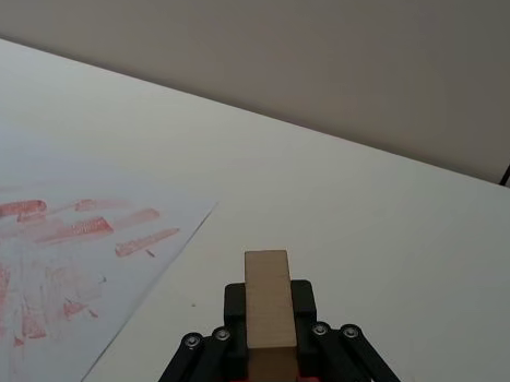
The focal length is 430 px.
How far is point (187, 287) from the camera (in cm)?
25.1
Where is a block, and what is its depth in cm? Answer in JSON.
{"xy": [271, 306], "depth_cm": 15.4}
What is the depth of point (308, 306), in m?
0.154
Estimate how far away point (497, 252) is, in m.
0.302
